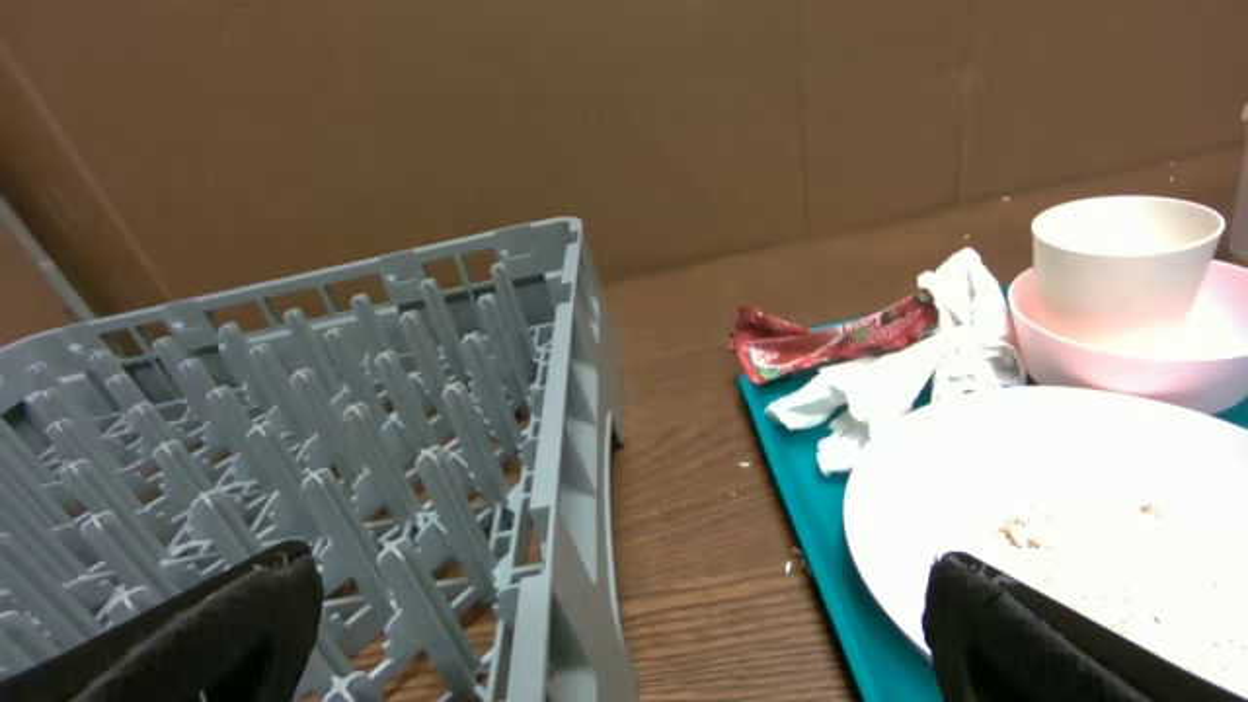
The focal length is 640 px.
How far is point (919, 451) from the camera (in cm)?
30.5
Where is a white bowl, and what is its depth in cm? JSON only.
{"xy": [1124, 231], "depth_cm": 32.5}
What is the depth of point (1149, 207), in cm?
32.3
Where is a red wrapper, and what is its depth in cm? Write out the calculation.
Position in the image: (782, 350)
Edge pixels: (732, 348), (932, 328)
Span in pixels = sqrt((932 - 732)^2 + (348 - 328)^2) = 201 px
Actual span ≈ 11.9 cm
Distance = focal length * actual span / span in pixels = 640 * 11.9 / 201 = 37.9 cm
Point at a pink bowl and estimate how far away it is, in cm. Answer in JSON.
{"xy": [1184, 367], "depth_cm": 28.1}
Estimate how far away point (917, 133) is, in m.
0.574
